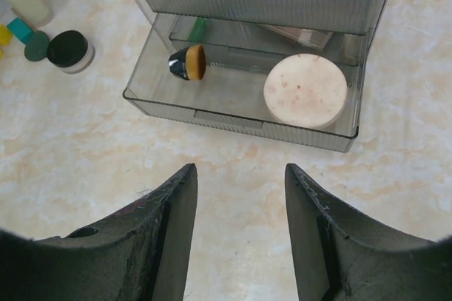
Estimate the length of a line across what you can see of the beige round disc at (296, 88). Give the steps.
Actual size ≈ 8.8 cm
Endpoints: (265, 82), (346, 98)
Apparent size = √((346 − 265)² + (98 − 82)²) = 83 px
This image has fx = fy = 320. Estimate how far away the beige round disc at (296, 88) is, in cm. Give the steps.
Depth = focal length × actual size / apparent size = 320 × 8.8 / 83 = 33.9 cm
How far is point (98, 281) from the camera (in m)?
0.05
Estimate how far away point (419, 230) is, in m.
0.34
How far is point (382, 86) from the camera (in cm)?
40.5
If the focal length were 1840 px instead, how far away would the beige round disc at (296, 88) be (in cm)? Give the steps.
Depth = focal length × actual size / apparent size = 1840 × 8.8 / 83 = 195.1 cm
